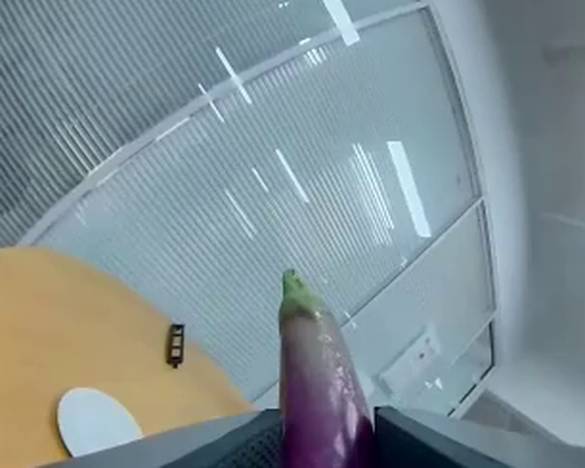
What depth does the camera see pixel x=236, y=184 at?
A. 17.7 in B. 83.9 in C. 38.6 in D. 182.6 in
C. 38.6 in
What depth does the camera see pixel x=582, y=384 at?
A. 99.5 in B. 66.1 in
B. 66.1 in
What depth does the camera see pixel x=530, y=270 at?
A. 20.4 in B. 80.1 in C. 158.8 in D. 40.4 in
B. 80.1 in
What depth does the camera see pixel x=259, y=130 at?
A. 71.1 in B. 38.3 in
B. 38.3 in
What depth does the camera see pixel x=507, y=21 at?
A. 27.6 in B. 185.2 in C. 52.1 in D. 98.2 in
C. 52.1 in
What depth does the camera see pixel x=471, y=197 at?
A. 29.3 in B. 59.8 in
B. 59.8 in
